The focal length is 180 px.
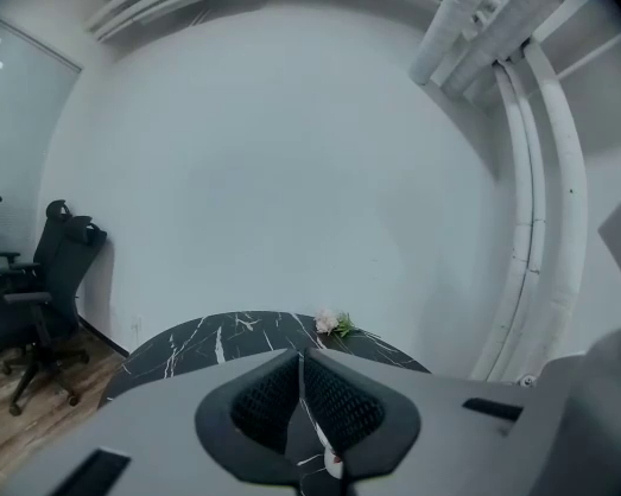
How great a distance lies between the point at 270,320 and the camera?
664 mm

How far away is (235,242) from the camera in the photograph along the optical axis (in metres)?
0.756

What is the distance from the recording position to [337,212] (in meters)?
0.753

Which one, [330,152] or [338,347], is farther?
[330,152]

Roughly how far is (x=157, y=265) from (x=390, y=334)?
122.7 centimetres

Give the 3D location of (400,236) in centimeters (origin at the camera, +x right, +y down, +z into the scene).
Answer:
(40.1, -5.4, 75.6)

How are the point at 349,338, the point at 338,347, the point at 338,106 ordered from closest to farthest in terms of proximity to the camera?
the point at 338,347 < the point at 349,338 < the point at 338,106

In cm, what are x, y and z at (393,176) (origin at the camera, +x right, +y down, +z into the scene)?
(37.3, -32.7, 75.2)

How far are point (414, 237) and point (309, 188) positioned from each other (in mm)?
520

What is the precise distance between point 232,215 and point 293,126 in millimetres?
494

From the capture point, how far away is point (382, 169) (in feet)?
2.464

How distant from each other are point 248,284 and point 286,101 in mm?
890

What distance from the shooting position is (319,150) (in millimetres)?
747

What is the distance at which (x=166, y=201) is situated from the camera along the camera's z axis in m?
0.752

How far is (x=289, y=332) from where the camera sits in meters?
0.600

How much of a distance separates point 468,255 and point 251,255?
3.534ft

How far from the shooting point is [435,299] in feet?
2.510

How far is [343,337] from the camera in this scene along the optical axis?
0.632m

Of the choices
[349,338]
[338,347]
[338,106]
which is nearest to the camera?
[338,347]

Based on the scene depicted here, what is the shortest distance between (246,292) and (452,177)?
1155 millimetres

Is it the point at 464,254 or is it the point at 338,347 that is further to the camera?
the point at 464,254

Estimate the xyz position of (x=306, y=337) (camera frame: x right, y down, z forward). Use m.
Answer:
(-0.011, 0.318, 0.587)
